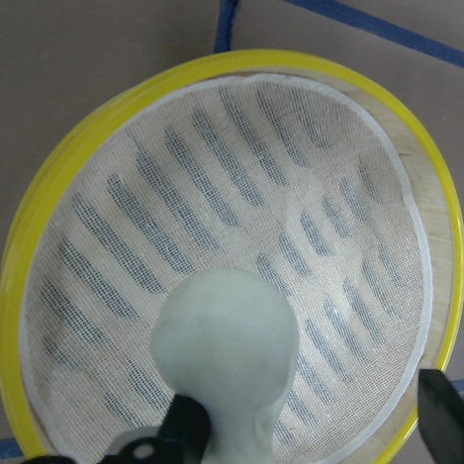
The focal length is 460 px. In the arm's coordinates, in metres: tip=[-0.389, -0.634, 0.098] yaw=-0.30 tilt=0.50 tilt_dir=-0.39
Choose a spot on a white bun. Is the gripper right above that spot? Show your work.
White bun: at (229, 360)
Going straight down, the gripper lands at: (279, 367)
Gap right in the image ≈ -0.020 m
Gap up in the image ≈ 0.008 m
Image right, in the arm's axes = (cos(yaw), sin(yaw)) = (cos(-0.30), sin(-0.30)) = (0.955, -0.296)
Image up, in the arm's axes = (-sin(yaw), cos(yaw)) = (0.296, 0.955)
Move = gap right × image right + gap up × image up = -0.020 × (0.955, -0.296) + 0.008 × (0.296, 0.955) = (-0.017, 0.014) m
New position = tip + move = (-0.389, -0.634) + (-0.017, 0.014) = (-0.406, -0.620) m
Length of the move = √((-0.017)² + 0.014²) = 0.022 m
Lined up (within 0.02 m)? 0.022 ≥ 0.02, so no
